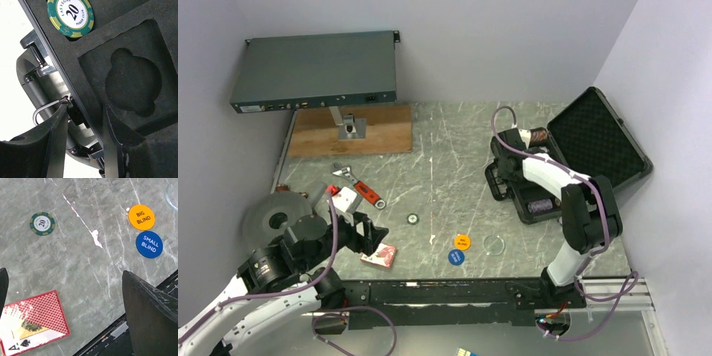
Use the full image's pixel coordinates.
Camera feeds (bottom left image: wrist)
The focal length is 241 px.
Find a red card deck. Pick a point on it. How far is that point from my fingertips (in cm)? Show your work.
Where the fingertips would meet: pixel (64, 275), depth ≈ 14.9 cm
Red card deck: pixel (33, 322), depth ≈ 32.0 cm
Ahead = object depth - fingertip depth = 32.0 - 14.9 = 17.1 cm
Right of the fingertips ≈ -4.8 cm
Down from the fingertips ≈ 8.3 cm
Distance = √(ahead² + right² + down²) = √(17.1² + (-4.8)² + 8.3²) = 19.6 cm
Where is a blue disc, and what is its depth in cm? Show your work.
Position in the image: (149, 243)
Opposite edges: (149, 230), (149, 258)
Apparent size = 258 - 230 = 28 px
Physical size ≈ 4.9 cm
Depth = focal length × physical size / apparent size = 241 × 4.9 / 28 = 42.2 cm
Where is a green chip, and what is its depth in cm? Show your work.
Position in the image: (41, 223)
Opposite edges: (29, 223), (55, 223)
Apparent size = 55 - 29 = 26 px
Physical size ≈ 4.1 cm
Depth = focal length × physical size / apparent size = 241 × 4.1 / 26 = 38.0 cm
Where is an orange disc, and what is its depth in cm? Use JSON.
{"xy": [142, 217], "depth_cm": 42.2}
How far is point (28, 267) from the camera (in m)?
0.362
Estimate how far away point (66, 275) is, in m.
0.369
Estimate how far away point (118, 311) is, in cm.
36.7
